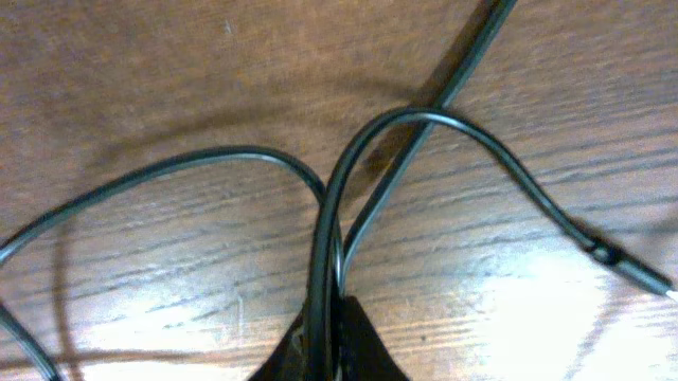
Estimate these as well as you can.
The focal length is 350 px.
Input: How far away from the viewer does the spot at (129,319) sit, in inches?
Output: 4.2 in
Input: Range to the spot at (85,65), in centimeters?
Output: 9.0 cm
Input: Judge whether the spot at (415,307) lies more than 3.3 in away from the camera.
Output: yes
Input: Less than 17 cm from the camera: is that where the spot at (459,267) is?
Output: yes
